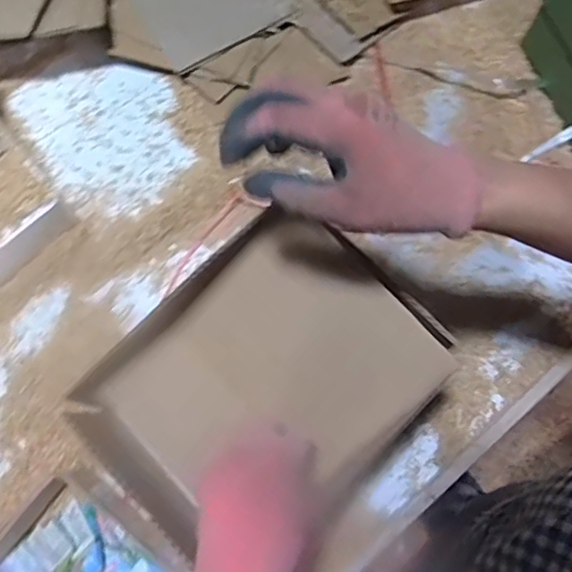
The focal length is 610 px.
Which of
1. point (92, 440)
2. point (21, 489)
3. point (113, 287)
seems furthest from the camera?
point (113, 287)

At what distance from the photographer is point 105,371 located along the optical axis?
1.575ft

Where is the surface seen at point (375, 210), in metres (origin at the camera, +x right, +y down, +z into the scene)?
(0.050, -0.042, 0.343)

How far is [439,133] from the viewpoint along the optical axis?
723mm

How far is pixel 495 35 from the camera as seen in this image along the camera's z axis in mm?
738

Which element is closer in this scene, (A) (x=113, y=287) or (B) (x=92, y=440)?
(B) (x=92, y=440)

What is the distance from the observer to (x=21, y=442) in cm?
65.5

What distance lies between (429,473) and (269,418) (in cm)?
22.2

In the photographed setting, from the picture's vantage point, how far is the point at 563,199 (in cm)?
35.1

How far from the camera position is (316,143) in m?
0.327

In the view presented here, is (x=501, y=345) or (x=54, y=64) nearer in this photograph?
(x=501, y=345)

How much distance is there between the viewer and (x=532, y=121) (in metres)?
0.693

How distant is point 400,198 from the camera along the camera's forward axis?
0.339 m

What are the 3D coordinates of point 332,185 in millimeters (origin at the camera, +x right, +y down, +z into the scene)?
(26, -56, 337)

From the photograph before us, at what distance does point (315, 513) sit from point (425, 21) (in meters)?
0.576

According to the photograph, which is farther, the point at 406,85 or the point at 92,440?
the point at 406,85

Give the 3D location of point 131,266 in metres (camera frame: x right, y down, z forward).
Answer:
(-0.176, -0.023, 0.694)

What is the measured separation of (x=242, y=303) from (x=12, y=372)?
332 millimetres

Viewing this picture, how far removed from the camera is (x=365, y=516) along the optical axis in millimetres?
600

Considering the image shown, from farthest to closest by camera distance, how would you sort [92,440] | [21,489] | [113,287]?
1. [113,287]
2. [21,489]
3. [92,440]

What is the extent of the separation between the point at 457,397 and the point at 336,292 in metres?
0.241

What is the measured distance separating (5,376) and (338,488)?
40.5 cm

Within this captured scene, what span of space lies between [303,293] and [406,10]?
432 mm
